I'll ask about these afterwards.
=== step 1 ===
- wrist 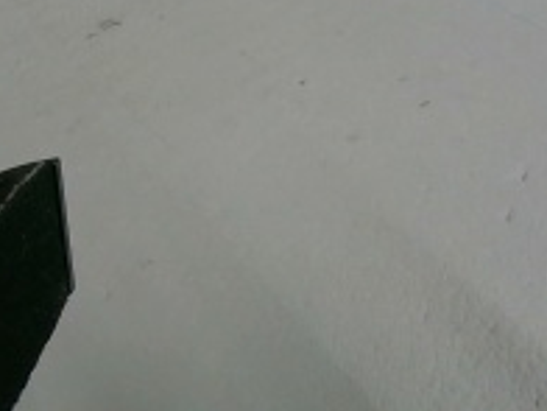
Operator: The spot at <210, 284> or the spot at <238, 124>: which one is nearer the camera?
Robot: The spot at <210, 284>, by the look of it.
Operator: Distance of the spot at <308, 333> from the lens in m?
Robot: Roughly 0.157 meters from the viewpoint.
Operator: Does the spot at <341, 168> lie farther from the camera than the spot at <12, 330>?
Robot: Yes
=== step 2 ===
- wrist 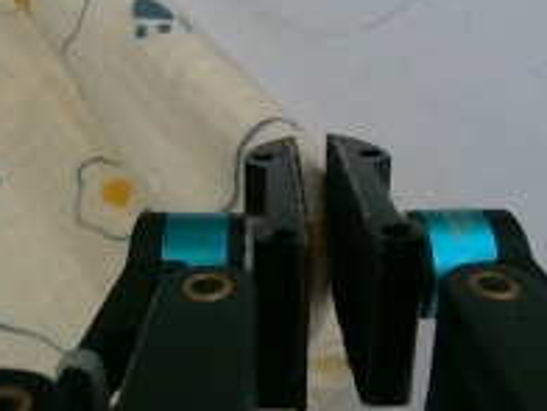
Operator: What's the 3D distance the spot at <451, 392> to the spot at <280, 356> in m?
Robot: That's roughly 0.021 meters.
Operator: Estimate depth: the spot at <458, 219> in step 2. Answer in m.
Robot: Depth: 0.084 meters.
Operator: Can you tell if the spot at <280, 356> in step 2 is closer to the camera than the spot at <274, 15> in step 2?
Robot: Yes
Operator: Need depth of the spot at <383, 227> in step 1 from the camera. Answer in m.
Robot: I'd estimate 0.180 meters.
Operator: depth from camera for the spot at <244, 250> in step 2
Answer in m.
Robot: 0.083 meters, roughly.
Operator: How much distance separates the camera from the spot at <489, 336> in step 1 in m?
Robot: That's 0.159 meters.
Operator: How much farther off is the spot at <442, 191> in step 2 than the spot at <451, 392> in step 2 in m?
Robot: I'd say 0.087 meters.
